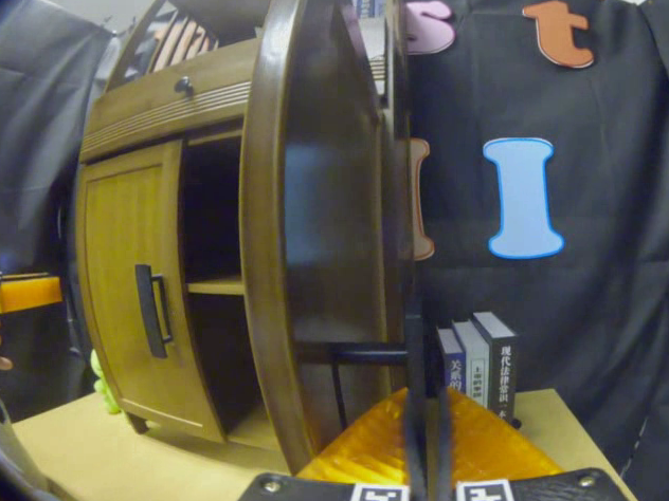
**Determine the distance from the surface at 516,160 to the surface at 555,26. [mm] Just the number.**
519

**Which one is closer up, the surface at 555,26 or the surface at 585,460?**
surface at 585,460

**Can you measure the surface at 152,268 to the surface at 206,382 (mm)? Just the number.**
200

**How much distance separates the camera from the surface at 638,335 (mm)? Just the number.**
534

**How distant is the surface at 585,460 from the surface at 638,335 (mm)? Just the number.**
415

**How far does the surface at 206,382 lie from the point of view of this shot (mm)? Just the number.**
456

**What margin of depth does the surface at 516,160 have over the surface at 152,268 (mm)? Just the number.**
184

